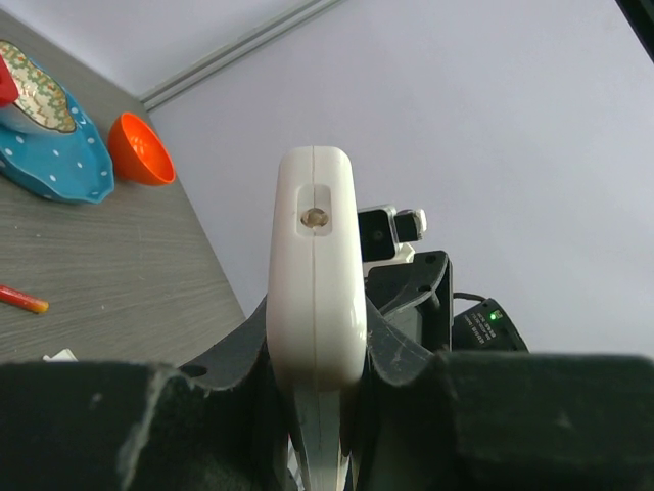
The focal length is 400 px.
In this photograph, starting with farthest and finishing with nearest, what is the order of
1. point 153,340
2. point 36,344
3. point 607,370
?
point 153,340 > point 36,344 > point 607,370

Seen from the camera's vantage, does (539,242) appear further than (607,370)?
Yes

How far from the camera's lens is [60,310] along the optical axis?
0.355m

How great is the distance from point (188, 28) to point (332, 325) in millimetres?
818

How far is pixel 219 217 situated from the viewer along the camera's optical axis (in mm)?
823

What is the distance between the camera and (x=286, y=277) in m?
0.077

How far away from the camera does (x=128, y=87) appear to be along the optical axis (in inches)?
31.18

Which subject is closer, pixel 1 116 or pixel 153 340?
pixel 1 116

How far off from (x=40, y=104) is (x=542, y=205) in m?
0.786

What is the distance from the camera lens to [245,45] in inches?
32.10

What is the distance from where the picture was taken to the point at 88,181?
18.77 inches

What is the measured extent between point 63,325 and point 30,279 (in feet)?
0.158

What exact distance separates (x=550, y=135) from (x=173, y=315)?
732 millimetres

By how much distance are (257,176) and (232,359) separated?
766 mm

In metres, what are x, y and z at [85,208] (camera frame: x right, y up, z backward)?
(-0.283, 0.046, -0.463)

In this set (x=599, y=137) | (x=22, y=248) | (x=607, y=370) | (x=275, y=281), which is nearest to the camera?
(x=607, y=370)

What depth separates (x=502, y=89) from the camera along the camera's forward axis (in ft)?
2.525

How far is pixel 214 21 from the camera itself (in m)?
0.745

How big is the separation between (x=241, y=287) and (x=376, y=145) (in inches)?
15.40

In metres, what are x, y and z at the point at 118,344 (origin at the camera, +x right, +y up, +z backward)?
(-0.213, -0.098, -0.404)

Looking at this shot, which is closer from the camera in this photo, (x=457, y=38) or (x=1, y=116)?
(x=1, y=116)

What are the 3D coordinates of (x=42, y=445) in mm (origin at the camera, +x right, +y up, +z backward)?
(-25, -17, -34)

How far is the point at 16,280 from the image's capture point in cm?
32.7
